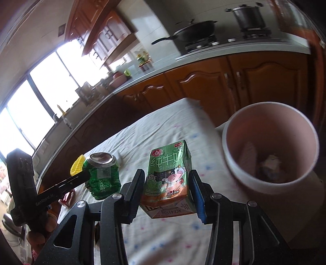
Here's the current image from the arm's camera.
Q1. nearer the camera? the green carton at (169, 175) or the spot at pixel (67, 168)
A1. green carton at (169, 175)

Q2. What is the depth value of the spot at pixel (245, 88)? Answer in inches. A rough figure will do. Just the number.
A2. 21

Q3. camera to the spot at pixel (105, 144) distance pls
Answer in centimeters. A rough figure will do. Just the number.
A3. 56

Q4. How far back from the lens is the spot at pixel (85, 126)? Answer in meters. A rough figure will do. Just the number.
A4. 1.24

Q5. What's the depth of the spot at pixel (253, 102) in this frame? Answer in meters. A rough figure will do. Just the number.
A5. 0.57

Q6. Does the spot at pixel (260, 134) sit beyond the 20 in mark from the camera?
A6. No

